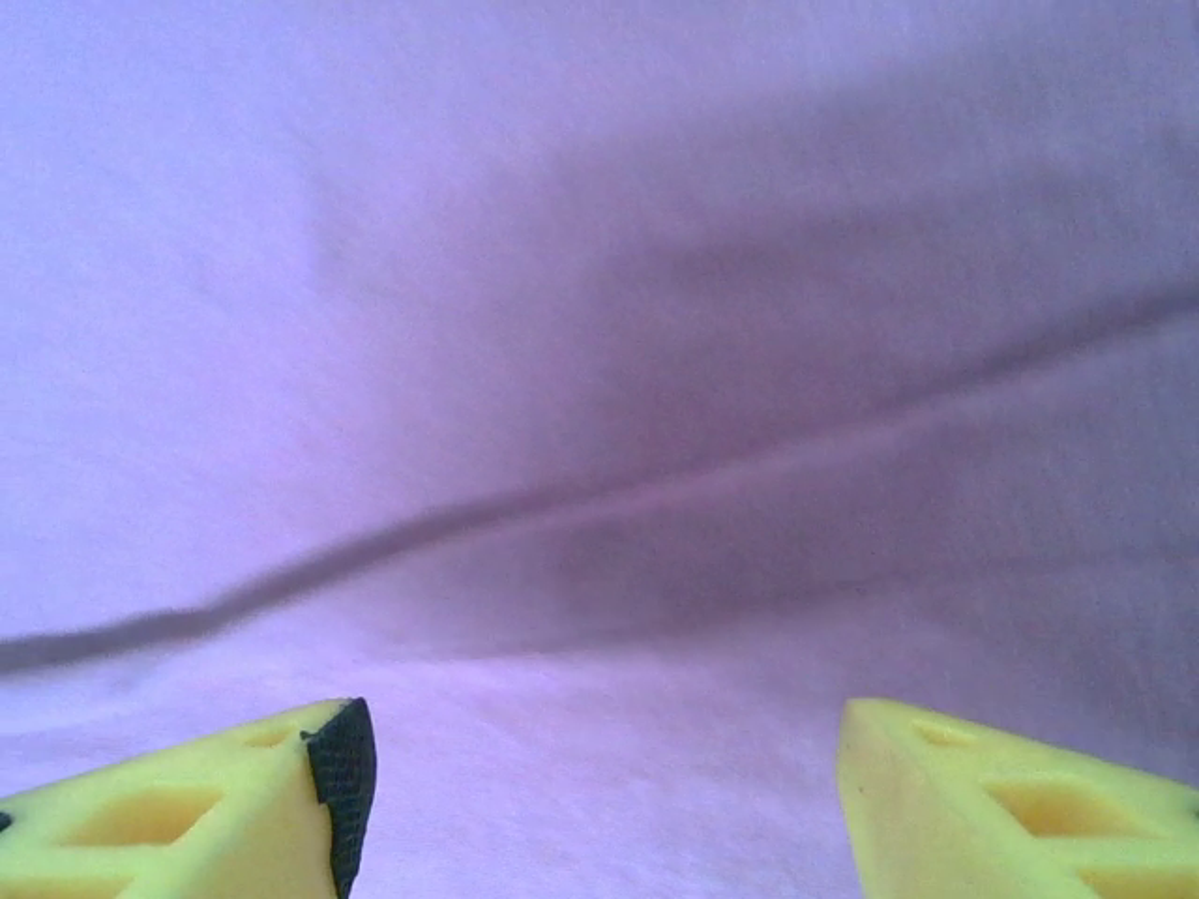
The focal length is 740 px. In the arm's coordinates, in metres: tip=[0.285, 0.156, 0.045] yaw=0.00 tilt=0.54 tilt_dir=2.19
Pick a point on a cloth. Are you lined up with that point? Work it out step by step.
Cloth: pixel (606, 388)
Where the gripper would land: (674, 655)
Error right in the picture ~ -0.012 m
Error up in the picture ~ 0.047 m
Picture right, in the arm's axes = (cos(yaw), sin(yaw)) = (cos(0.00), sin(0.00)) = (1.000, 0.000)
Picture up, in the arm's axes = (-sin(yaw), cos(yaw)) = (0.000, 1.000)
Move = error right * picture right + error up * picture up = -0.012 * (1.000, 0.000) + 0.047 * (0.000, 1.000) = (-0.012, 0.047) m
New position = tip + move = (0.285, 0.156) + (-0.012, 0.047) = (0.273, 0.203) m
Distance to move = sqrt((-0.012)**2 + 0.047**2) = 0.049 m
Lined up (within 0.02 m)? 0.049 >= 0.02, so no
